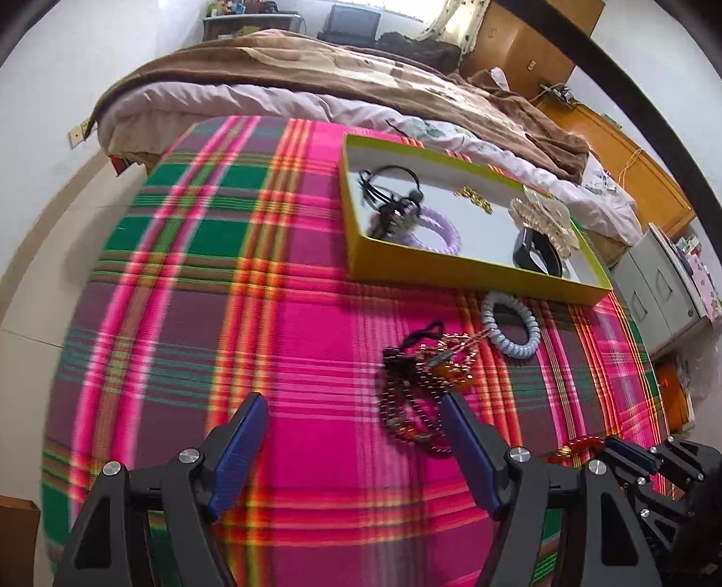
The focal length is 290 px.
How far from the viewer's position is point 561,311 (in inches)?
8.82

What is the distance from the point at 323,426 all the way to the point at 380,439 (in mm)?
27

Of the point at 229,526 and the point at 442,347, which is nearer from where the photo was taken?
the point at 229,526

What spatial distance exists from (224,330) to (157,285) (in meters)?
0.054

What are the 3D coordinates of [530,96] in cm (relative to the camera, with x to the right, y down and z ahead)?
(122.9, -146.8, 149.7)

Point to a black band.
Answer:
[536,254]

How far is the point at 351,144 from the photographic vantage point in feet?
0.804

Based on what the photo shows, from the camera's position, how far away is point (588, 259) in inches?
10.10

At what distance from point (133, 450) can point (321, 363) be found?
10.5 centimetres

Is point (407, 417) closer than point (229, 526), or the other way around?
point (229, 526)

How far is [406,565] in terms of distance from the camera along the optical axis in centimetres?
8.7

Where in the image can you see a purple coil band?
[443,231]

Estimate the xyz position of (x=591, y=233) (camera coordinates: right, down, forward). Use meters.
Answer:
(0.798, -0.228, 0.765)

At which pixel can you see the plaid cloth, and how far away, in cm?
(194, 318), 13.5 cm

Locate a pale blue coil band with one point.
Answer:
(531, 342)

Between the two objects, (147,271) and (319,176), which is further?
(319,176)

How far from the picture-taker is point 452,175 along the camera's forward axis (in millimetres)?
279

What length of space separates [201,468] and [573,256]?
1.245 ft

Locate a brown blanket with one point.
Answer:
(313, 67)

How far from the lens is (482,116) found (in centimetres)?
87.3

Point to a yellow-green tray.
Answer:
(355, 233)

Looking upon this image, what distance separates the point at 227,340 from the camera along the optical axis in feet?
0.440

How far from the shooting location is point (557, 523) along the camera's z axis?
4.31 inches
